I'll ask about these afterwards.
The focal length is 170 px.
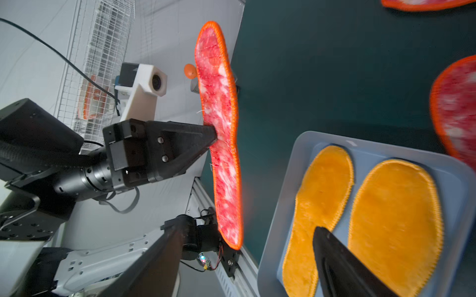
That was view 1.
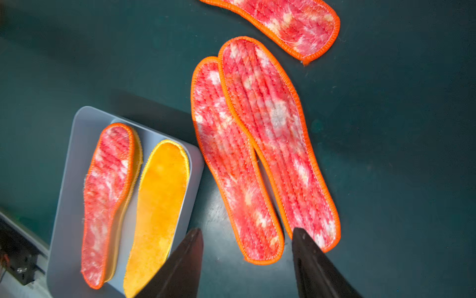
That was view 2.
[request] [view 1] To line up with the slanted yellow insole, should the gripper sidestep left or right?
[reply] right
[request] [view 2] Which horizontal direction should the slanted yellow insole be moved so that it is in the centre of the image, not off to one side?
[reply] right
